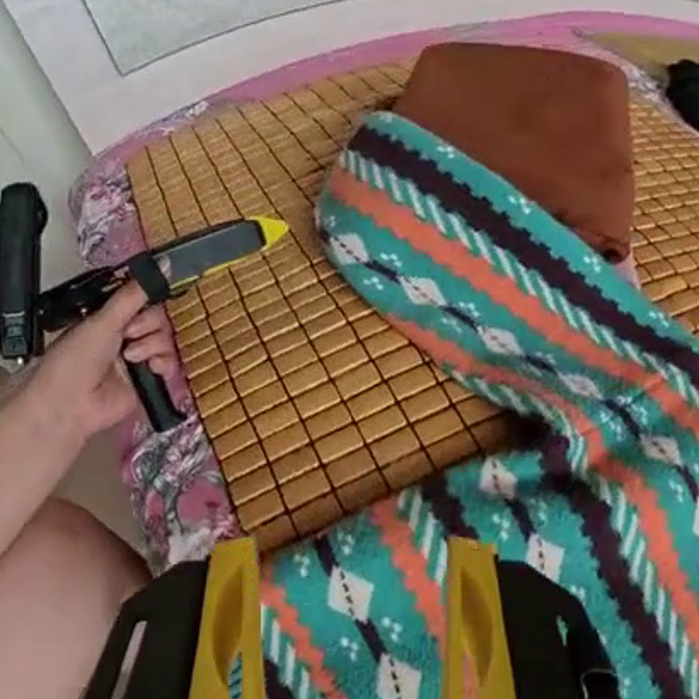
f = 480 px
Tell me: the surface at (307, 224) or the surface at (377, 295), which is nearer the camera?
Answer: surface at (377, 295)
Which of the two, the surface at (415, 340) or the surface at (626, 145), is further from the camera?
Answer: surface at (626, 145)
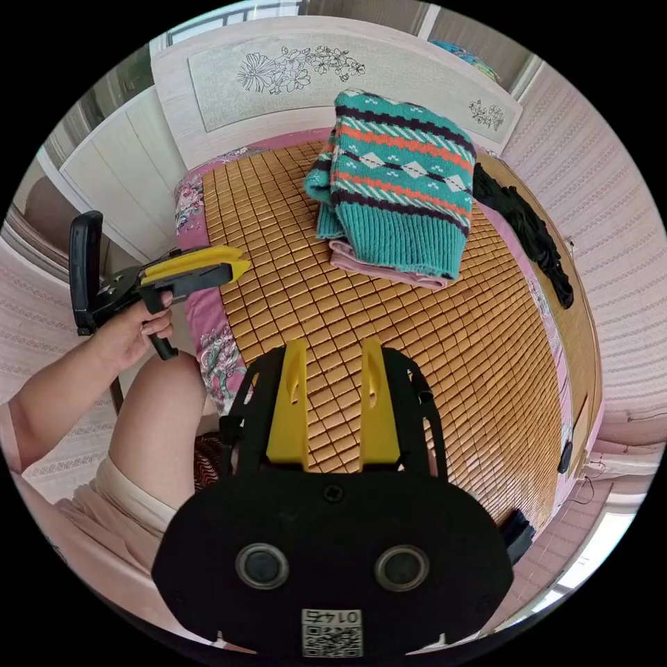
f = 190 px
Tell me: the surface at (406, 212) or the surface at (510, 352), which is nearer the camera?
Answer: surface at (406, 212)
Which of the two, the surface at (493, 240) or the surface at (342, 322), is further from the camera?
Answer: surface at (493, 240)
